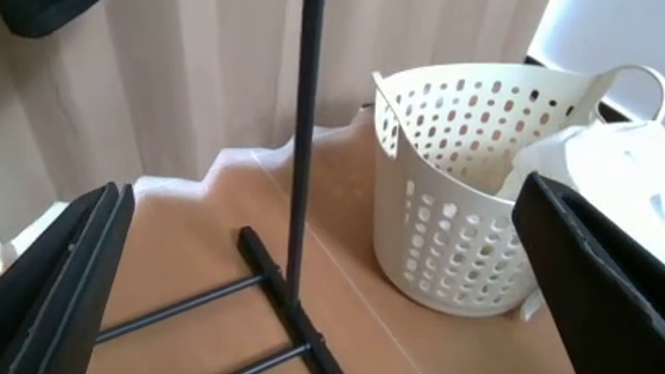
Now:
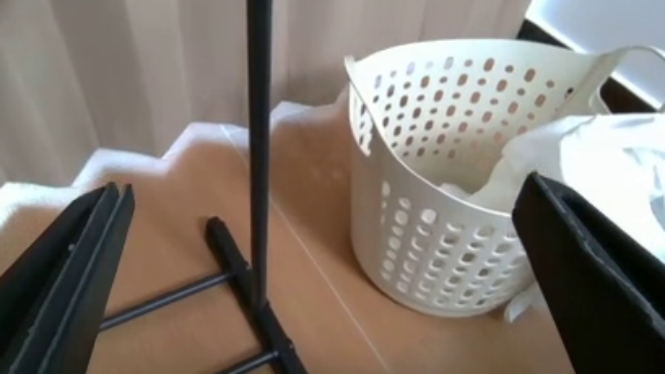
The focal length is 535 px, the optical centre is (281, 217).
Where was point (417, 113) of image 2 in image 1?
[432, 131]
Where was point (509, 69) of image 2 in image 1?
[515, 90]
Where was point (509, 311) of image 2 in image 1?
[524, 309]
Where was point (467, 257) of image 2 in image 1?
[485, 250]
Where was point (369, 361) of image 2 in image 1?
[395, 356]
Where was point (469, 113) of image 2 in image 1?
[479, 132]
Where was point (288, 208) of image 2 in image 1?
[314, 220]
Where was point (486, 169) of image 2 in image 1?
[498, 183]
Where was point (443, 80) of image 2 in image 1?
[455, 101]
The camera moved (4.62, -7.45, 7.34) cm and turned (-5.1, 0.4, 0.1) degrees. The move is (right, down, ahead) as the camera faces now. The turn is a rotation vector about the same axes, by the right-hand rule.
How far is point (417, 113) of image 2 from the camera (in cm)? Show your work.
Match in image 1: (432, 131)
Lens distortion: small
Corrected for the turn = (432, 131) rotated by (5.1, -0.4, -0.1) degrees = (431, 81)
Parallax in y = 81 - 113 = -32 px
Pixels from centre = 81 - 217 = -136 px
Depth = (focal length * move down - pixels from centre * move ahead) / parallax = (535 * (-7.45) - (-136) * 7.34) / (-32) = (-3985.75 - (-998.24)) / (-32) = -2987.51 / (-32) = 93.4 cm
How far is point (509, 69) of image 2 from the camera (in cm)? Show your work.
Match in image 1: (515, 90)
Lens distortion: small
Corrected for the turn = (515, 90) rotated by (5.1, -0.4, -0.1) degrees = (516, 39)
Parallax in y = 39 - 69 = -30 px
Pixels from centre = 39 - 217 = -178 px
Depth = (focal length * move down - pixels from centre * move ahead) / parallax = (535 * (-7.45) - (-178) * 7.34) / (-30) = (-3985.75 - (-1306.52)) / (-30) = -2679.23 / (-30) = 89.3 cm
